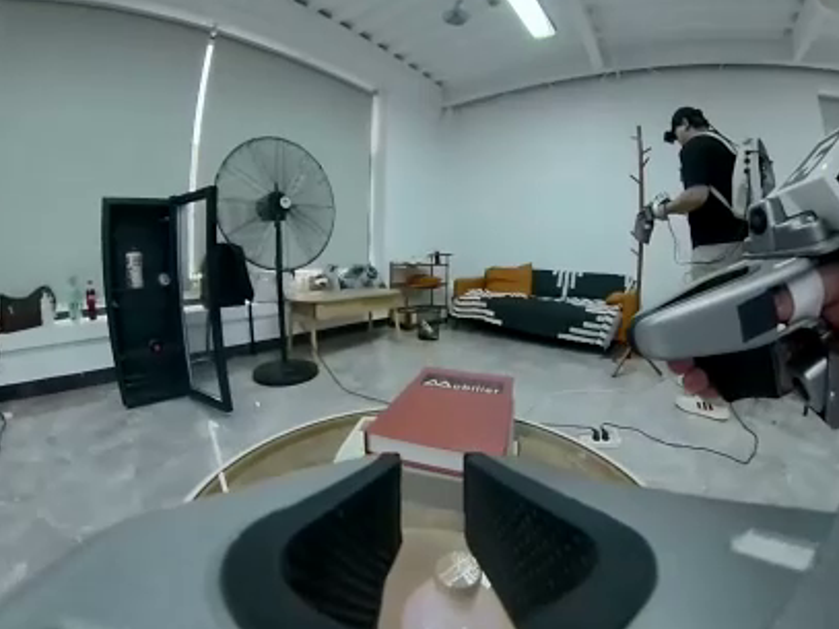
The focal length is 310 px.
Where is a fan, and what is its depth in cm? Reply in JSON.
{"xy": [271, 192], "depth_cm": 162.4}
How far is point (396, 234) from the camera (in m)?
3.250
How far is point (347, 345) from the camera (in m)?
2.560
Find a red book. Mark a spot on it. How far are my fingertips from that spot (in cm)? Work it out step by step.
Where the fingertips would meet: pixel (446, 448), depth ≈ 11.0 cm
Red book: pixel (446, 415), depth ≈ 40.7 cm
Forward = object depth - fingertip depth = 40.7 - 11.0 = 29.7 cm
Right of the fingertips ≈ 2.0 cm
Down from the fingertips ≈ 9.6 cm
Distance = sqrt(forward^2 + right^2 + down^2) = sqrt(29.7^2 + 2.0^2 + 9.6^2) = 31.3 cm
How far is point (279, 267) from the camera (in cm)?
172.9
